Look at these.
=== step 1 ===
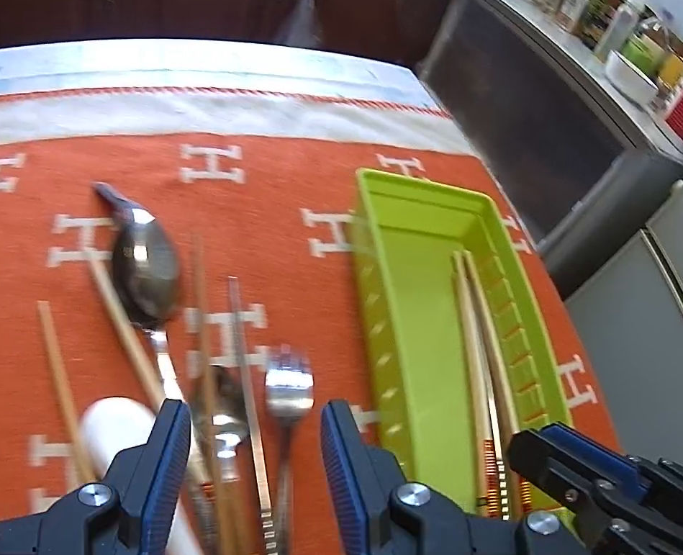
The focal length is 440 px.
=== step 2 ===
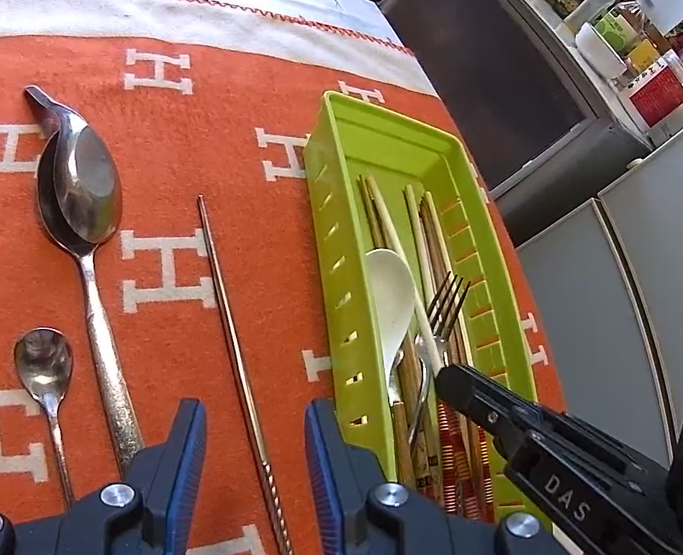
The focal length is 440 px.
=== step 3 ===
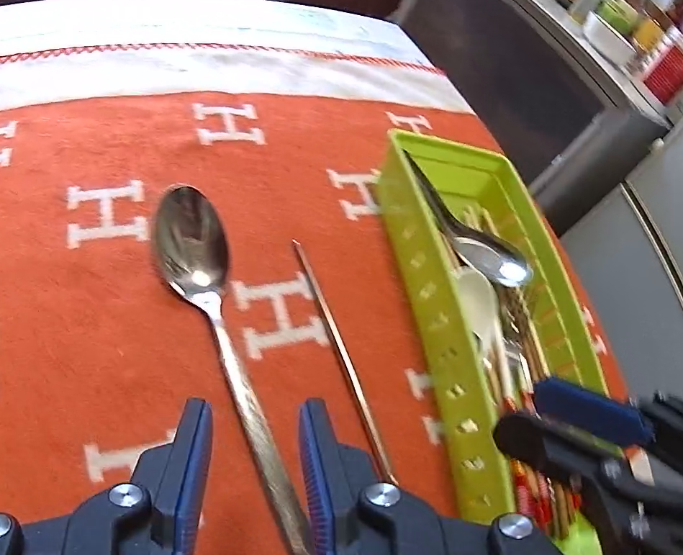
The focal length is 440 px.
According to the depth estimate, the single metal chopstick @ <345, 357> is 0.235 m from the camera.
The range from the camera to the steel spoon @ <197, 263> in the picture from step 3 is 0.214 m.
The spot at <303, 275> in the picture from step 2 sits 0.245 m from the camera.
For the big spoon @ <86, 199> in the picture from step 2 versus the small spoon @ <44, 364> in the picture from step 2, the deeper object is the big spoon.
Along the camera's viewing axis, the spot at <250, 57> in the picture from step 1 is 0.448 m out.
